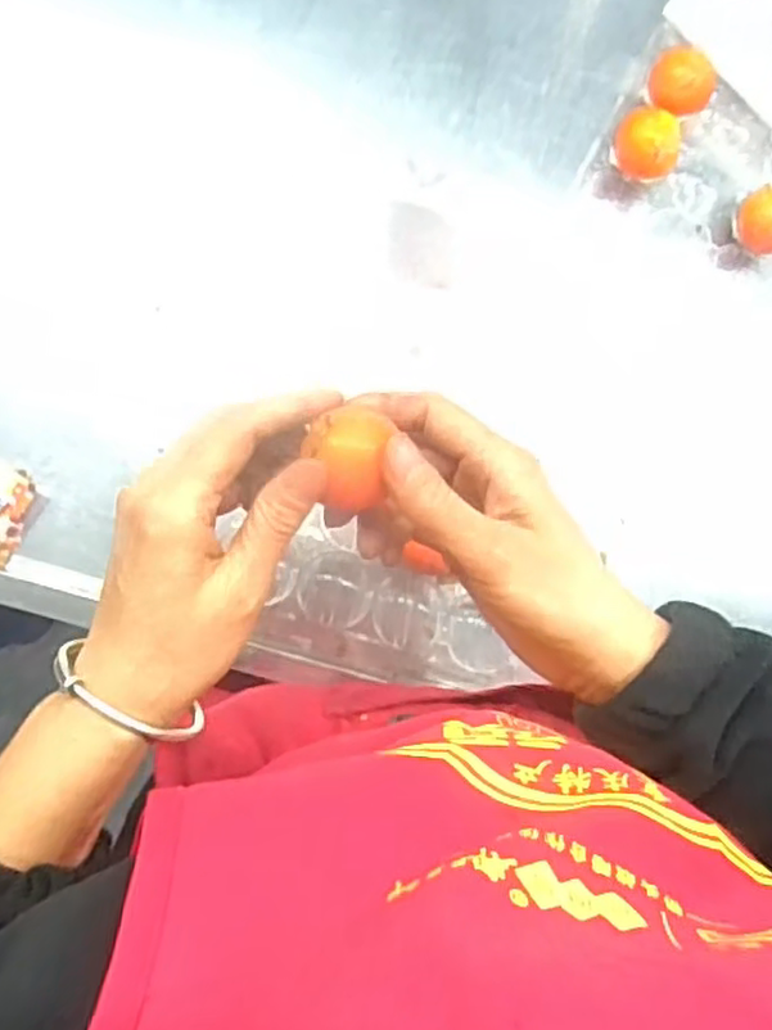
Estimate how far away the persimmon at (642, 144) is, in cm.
54.2
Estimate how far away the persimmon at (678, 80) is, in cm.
54.6
